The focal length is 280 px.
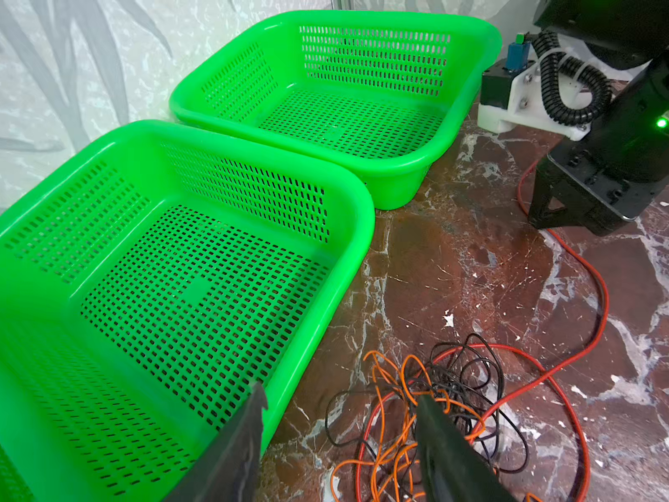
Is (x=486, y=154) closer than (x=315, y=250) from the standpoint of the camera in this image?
No

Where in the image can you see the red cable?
[605, 304]

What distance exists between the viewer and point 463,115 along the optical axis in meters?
0.254

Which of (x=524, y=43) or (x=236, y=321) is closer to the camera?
(x=524, y=43)

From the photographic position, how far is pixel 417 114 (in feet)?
1.329

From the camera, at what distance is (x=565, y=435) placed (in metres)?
0.197

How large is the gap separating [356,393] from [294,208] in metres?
0.176

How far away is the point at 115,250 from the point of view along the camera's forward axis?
373 mm

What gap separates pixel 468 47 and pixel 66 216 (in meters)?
0.514

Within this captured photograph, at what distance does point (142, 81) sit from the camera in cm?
37.1

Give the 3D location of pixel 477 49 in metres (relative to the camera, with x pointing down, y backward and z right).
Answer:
(-0.220, -0.325, 0.168)

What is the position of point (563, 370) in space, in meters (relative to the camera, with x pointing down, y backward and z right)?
(0.087, -0.217, 0.180)

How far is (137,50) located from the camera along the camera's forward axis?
35.5 centimetres

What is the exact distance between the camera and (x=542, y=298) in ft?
0.812

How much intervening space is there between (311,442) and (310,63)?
1.681 feet

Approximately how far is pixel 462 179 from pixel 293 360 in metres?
0.283

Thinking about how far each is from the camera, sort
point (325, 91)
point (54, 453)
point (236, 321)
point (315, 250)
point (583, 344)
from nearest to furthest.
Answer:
point (54, 453) → point (583, 344) → point (236, 321) → point (315, 250) → point (325, 91)

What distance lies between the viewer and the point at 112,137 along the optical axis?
1.154 ft
